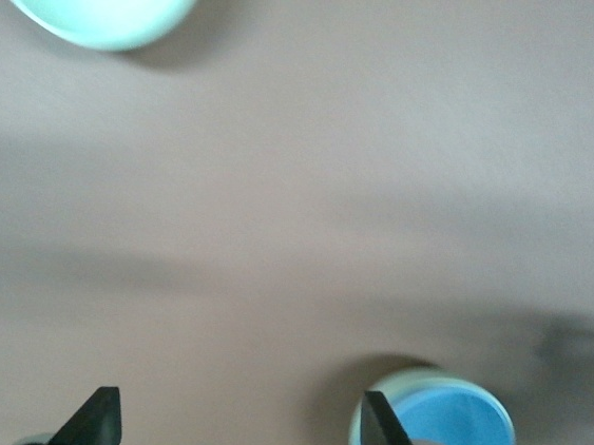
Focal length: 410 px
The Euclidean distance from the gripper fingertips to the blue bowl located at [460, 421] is 10.3 in.
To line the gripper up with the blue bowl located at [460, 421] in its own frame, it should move 6.8 in right and 3.6 in down.
